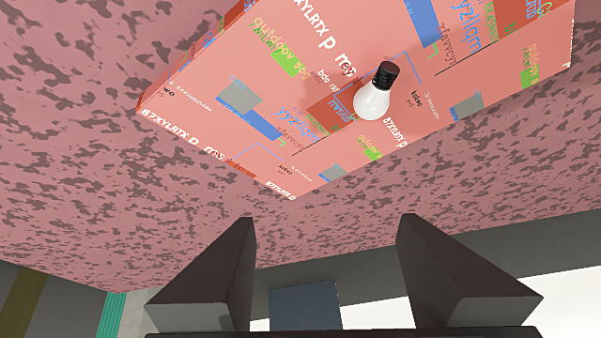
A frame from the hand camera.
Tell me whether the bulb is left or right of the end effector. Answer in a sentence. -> Aligning the TCP with the bulb requires a shift to the right.
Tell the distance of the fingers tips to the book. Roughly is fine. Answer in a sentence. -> Distance from the claw tips to the book is estimated at 10 centimetres.
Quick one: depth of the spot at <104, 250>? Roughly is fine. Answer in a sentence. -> The spot at <104, 250> has a depth from the camera of 37 centimetres.
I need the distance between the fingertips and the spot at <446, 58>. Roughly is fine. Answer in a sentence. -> From the end effector fingertips to the spot at <446, 58> it is 13 centimetres.
